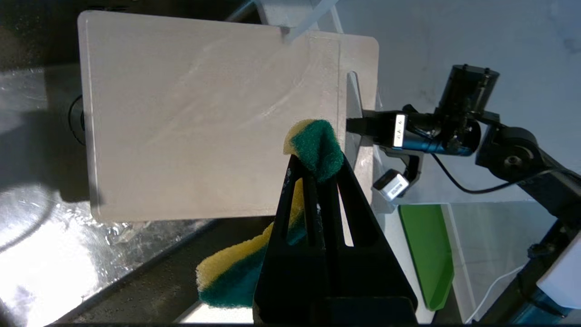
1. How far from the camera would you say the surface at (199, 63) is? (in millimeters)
377 millimeters
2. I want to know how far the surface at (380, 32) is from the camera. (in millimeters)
635 millimeters
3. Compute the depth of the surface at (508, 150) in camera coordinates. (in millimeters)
384 millimeters
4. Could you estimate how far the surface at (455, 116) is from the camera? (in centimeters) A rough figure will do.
39 centimeters
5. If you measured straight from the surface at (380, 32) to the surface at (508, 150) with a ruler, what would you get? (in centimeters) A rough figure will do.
38 centimeters
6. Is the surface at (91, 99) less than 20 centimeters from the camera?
No
